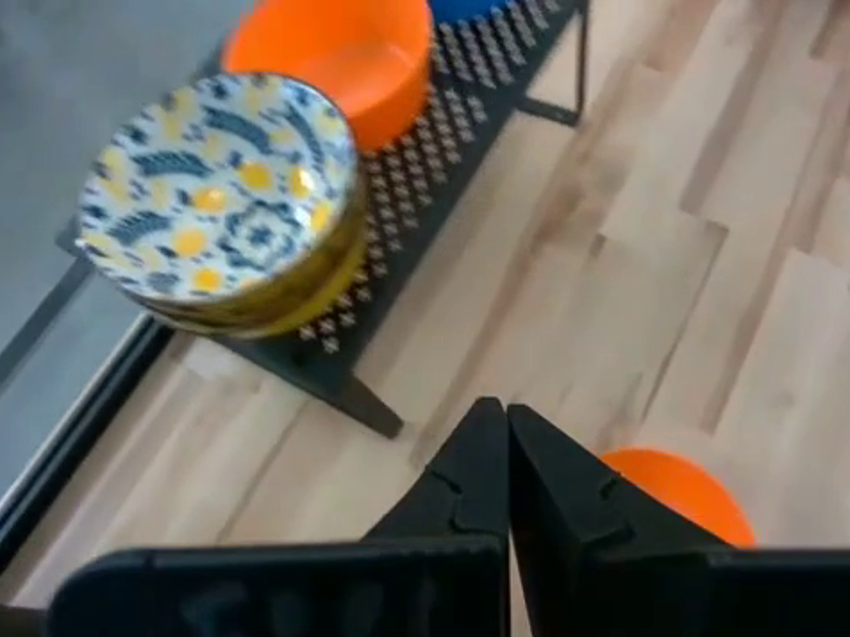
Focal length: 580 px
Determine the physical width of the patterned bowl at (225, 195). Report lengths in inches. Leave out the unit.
5
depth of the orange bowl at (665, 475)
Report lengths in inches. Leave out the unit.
13
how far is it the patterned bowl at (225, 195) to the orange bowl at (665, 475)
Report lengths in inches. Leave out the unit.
11
